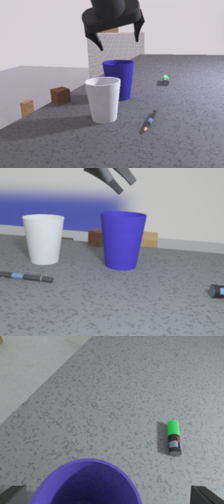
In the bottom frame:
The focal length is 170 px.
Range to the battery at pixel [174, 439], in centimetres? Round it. around 30 centimetres
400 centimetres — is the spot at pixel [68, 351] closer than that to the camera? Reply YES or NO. YES
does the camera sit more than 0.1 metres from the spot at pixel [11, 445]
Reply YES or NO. YES
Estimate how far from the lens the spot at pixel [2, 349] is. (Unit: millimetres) around 1648 millimetres
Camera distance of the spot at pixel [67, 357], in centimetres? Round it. around 180 centimetres
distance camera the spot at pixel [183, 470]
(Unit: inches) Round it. around 11 inches
